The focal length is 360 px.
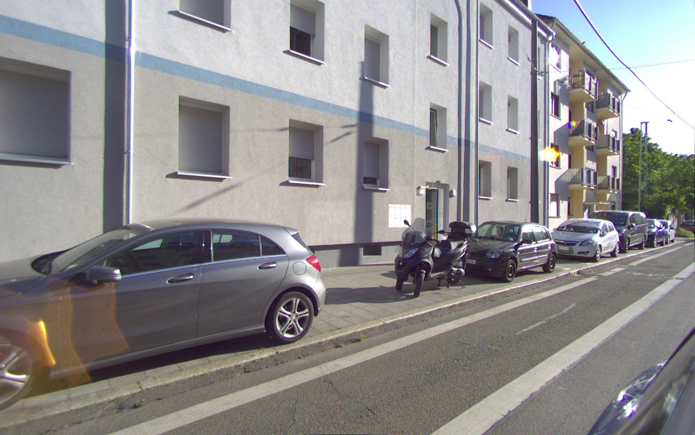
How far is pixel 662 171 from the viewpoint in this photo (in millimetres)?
38572

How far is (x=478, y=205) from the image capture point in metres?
13.9

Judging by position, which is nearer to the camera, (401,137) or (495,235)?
(495,235)

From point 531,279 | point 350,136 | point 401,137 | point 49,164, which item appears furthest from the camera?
point 401,137

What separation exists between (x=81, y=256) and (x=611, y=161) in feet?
109

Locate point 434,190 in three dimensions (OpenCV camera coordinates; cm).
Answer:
(344, -85, 1353)

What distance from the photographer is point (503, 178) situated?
1572cm

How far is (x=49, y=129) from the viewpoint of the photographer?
6.06 metres

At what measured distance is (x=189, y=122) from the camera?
754 cm

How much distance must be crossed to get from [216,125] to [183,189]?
1.64 meters

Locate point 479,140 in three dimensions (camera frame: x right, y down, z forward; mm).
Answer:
(5339, -2753, 14042)

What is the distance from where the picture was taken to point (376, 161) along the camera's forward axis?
11122mm

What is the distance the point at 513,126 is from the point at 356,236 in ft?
36.9

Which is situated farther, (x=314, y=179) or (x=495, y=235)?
(x=495, y=235)

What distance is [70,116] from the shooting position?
6103 mm

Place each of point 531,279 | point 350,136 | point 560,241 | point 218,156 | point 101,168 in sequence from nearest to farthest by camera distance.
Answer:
1. point 101,168
2. point 218,156
3. point 531,279
4. point 350,136
5. point 560,241

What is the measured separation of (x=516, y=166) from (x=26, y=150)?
17335 mm

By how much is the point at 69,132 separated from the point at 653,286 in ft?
39.8

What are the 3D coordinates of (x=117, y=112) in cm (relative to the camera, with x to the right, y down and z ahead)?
(-399, -172, 638)

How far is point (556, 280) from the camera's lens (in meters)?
9.19

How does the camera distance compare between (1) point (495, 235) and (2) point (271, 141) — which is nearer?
(2) point (271, 141)

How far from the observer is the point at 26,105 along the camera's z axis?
19.2 ft

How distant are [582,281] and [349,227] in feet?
19.8
